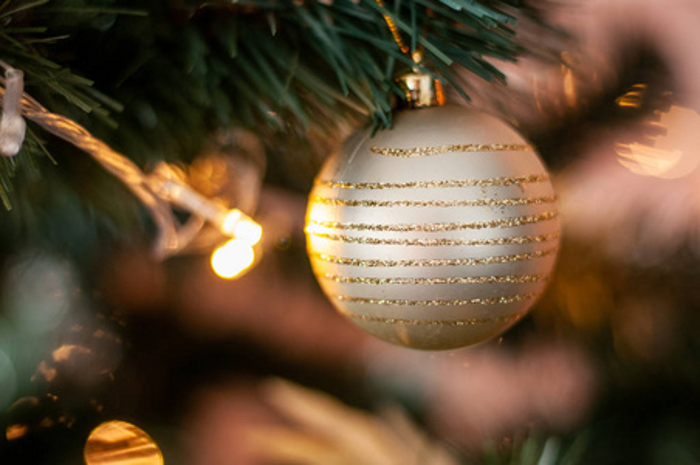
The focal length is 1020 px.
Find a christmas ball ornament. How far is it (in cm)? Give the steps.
Location: (434, 230)
Endpoints: (310, 258), (552, 202)
Size in the image = √((552 − 310)² + (258 − 202)²) = 248 px
Real size ≈ 5.8 cm
Depth = focal length × real size ÷ size in the image = 1020 × 5.8 ÷ 248 = 23.9 cm
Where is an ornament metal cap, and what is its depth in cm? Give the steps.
Location: (422, 90)
Endpoints: (398, 79), (443, 101)
Size in the image = √((443 − 398)² + (101 − 79)²) = 50 px
Real size ≈ 1.2 cm
Depth = focal length × real size ÷ size in the image = 1020 × 1.2 ÷ 50 = 24.5 cm
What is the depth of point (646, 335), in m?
0.340
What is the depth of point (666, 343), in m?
0.335
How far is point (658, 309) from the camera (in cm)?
33.9
